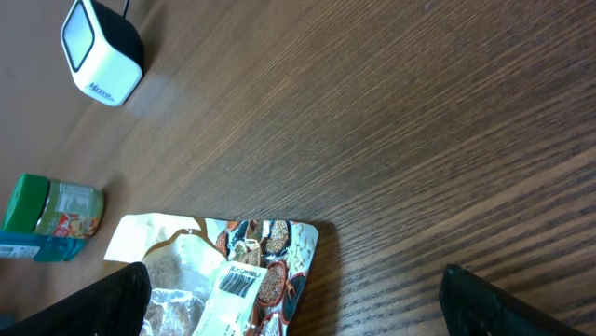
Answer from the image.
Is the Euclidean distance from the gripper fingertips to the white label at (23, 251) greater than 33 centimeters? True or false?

True

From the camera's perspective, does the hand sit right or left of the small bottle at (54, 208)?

Right

